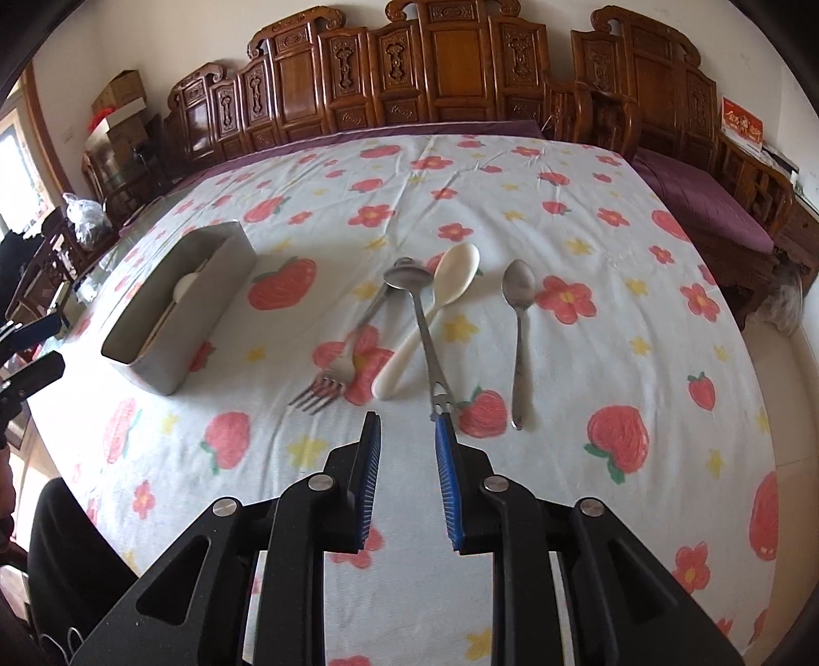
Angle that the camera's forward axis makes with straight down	40°
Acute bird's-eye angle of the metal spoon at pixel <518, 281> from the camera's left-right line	79°
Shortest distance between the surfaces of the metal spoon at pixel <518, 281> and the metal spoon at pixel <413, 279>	3.8 centimetres
